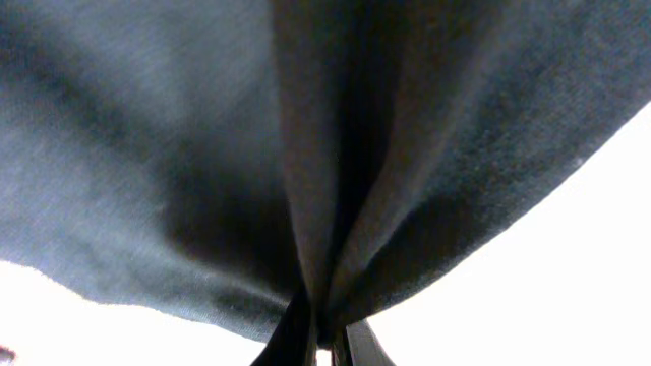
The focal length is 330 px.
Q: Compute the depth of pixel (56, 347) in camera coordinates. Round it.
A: 31 centimetres.
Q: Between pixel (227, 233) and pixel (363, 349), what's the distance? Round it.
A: 8 centimetres.
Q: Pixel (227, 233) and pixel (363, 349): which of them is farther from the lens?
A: Pixel (227, 233).
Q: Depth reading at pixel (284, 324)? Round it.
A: 7 centimetres.
